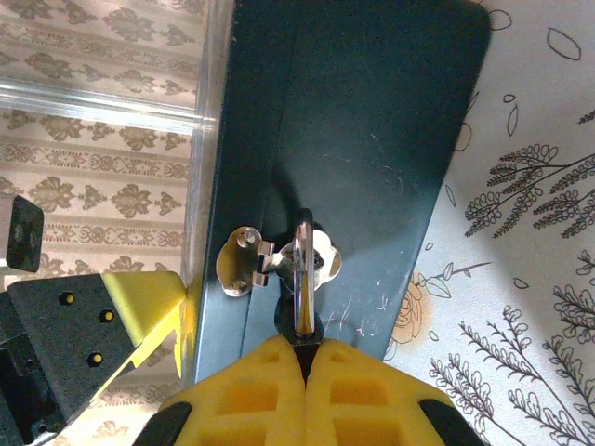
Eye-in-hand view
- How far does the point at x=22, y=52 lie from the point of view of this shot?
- 59.0cm
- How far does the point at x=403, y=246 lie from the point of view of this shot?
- 12.6cm
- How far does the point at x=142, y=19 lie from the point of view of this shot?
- 52.2cm
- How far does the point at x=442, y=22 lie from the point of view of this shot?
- 9.9cm
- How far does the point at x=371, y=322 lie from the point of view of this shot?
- 13.6cm
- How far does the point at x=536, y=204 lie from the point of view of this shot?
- 9.0cm
